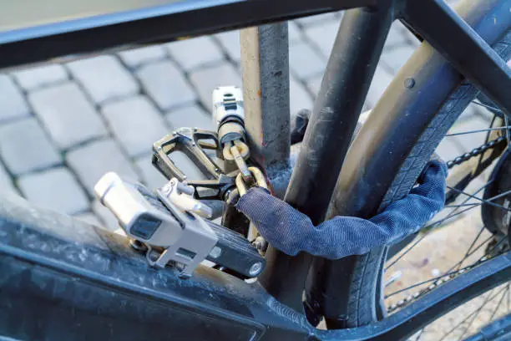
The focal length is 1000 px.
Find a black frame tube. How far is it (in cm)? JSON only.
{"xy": [330, 139], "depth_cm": 89.3}
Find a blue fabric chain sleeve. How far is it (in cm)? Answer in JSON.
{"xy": [345, 227], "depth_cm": 92.7}
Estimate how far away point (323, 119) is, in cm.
88.8
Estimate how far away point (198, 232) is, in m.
0.882
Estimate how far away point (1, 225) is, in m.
0.813
